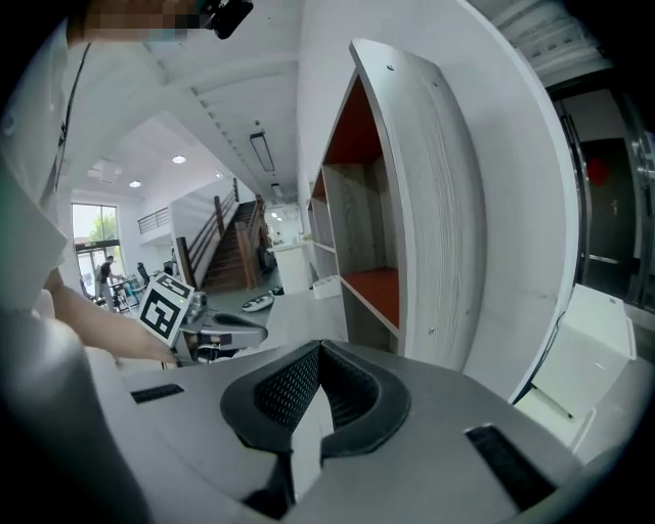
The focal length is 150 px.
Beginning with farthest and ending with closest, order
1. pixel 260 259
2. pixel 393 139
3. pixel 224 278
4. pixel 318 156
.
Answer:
pixel 260 259 → pixel 224 278 → pixel 318 156 → pixel 393 139

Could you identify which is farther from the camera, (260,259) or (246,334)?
(260,259)

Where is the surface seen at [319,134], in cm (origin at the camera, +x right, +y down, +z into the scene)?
(-4.2, -74.9, 77.2)

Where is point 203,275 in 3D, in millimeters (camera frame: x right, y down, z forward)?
(-2822, 361, 2963)

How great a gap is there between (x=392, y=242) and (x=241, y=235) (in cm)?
303.6

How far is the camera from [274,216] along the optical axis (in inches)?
158.25

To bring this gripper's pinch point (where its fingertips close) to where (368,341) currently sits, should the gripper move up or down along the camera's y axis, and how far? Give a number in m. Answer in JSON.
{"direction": "down", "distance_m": 0.191}

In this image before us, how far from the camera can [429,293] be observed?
0.415ft

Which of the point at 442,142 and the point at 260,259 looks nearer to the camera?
the point at 442,142

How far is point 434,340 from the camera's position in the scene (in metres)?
0.139

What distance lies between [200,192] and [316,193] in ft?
13.291

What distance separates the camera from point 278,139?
2.172 m

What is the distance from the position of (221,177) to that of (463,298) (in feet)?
16.817

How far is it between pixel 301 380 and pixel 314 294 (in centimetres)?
85.8

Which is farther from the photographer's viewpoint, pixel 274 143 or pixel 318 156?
pixel 274 143

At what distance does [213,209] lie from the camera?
336.5 centimetres

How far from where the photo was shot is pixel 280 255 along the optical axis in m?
1.630

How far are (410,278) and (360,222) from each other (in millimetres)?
274

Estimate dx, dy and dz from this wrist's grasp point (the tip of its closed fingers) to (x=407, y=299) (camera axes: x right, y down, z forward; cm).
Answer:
(7.8, -1.8, 1.8)

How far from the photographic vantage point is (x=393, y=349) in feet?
1.381

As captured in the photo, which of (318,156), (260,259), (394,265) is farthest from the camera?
(260,259)

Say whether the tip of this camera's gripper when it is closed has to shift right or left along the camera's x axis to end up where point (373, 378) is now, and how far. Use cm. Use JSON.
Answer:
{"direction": "right", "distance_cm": 2.8}

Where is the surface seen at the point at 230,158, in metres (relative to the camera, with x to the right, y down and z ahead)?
(-1.701, -1.807, 2.179)

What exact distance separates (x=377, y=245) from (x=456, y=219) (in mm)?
268

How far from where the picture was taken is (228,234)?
339.1 cm

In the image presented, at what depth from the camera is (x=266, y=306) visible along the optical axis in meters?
1.860

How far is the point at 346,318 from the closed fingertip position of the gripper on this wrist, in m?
0.315
